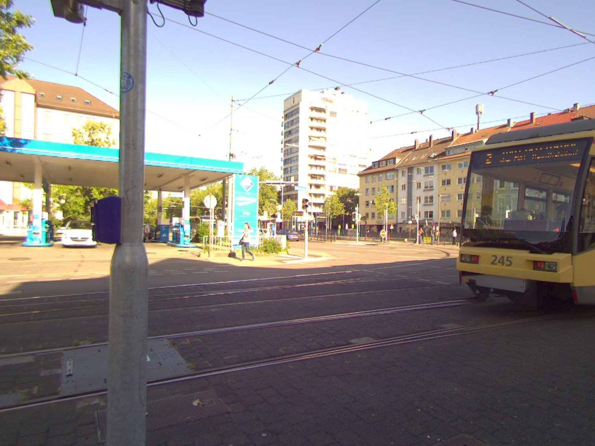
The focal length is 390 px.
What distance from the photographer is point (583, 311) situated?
21.0 feet

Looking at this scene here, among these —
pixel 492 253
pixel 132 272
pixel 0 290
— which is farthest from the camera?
pixel 132 272

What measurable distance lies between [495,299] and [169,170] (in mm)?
23131

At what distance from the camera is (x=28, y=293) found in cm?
740

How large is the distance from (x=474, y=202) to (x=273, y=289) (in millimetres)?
4596

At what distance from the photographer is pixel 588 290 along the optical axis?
5.92 metres

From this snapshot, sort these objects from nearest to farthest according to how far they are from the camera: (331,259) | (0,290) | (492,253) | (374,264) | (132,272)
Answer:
(492,253) → (0,290) → (132,272) → (374,264) → (331,259)

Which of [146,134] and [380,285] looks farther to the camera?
[380,285]

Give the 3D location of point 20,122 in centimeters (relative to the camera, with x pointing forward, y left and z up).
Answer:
(4884, 3489, 1210)

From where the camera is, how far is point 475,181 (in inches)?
320

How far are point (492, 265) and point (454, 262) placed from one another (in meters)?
0.65

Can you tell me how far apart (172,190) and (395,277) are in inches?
1410

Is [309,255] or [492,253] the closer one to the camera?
[492,253]

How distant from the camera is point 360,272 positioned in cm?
1154

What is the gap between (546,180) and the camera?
10.1m

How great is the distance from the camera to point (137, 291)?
7.85 meters

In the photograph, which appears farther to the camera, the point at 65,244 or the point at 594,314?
the point at 65,244

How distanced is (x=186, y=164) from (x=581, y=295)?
20.3 meters

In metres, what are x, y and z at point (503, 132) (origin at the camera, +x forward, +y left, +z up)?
(7.16, -3.81, 1.61)

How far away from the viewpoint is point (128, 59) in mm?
1570

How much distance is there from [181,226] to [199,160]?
5.11 metres

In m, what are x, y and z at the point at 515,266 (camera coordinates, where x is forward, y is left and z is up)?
(5.96, -3.37, -0.65)

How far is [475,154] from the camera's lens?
23.5ft
